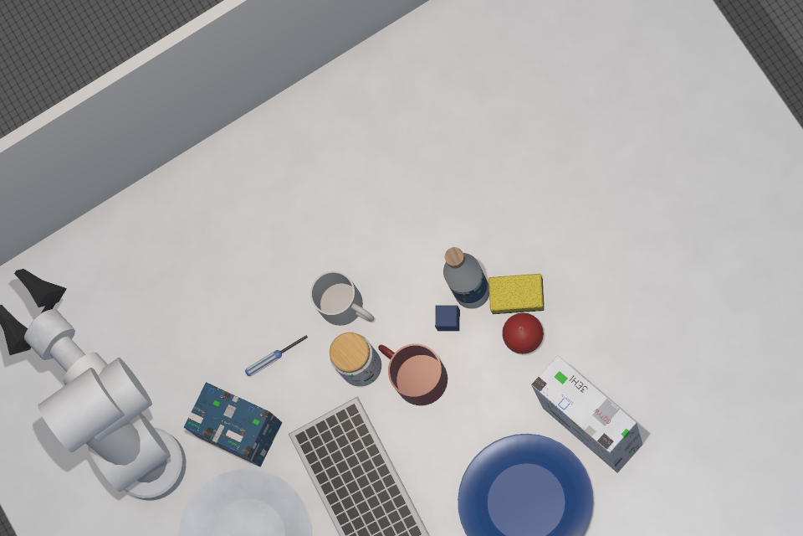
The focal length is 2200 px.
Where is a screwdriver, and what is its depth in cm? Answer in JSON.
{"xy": [269, 358], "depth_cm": 367.2}
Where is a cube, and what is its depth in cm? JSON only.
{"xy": [447, 318], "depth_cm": 362.0}
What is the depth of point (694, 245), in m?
3.623
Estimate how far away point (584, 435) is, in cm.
344.6
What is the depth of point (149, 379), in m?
3.711
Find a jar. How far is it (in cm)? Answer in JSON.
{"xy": [355, 359], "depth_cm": 354.0}
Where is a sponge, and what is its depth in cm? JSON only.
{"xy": [516, 294], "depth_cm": 361.8}
